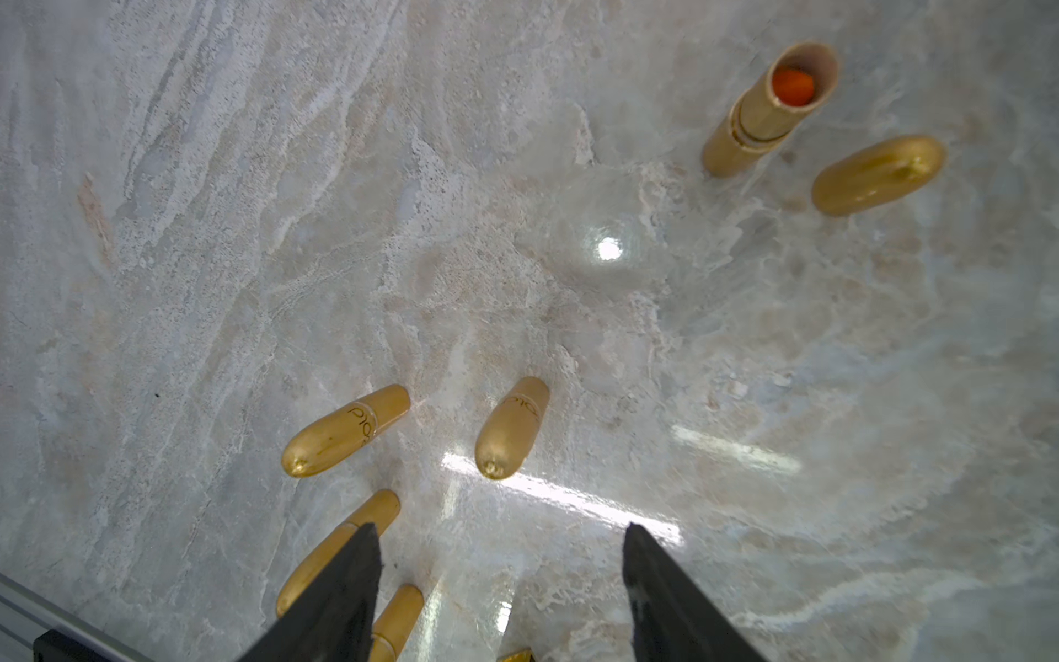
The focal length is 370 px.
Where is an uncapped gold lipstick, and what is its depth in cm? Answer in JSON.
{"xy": [768, 109], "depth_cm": 10.3}
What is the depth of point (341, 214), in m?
0.199
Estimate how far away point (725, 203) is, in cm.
15.6
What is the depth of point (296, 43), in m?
0.194
